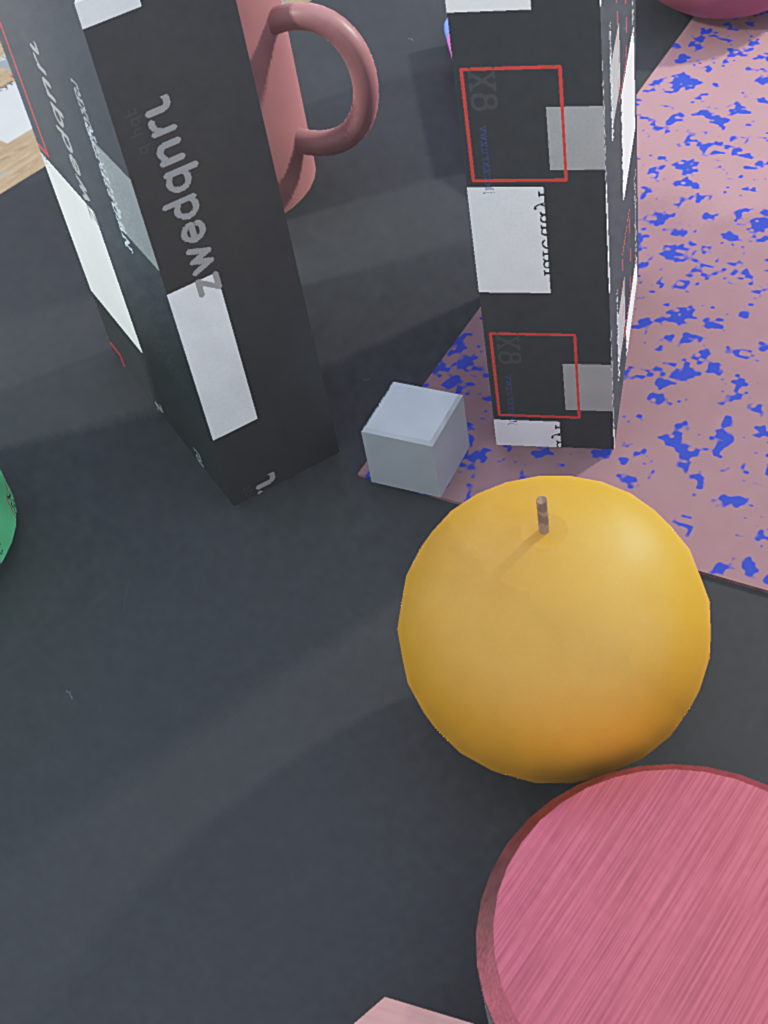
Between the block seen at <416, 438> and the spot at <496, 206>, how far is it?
2.9 inches
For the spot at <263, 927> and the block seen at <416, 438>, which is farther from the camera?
the block seen at <416, 438>
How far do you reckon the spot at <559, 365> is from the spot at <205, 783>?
6.2 inches
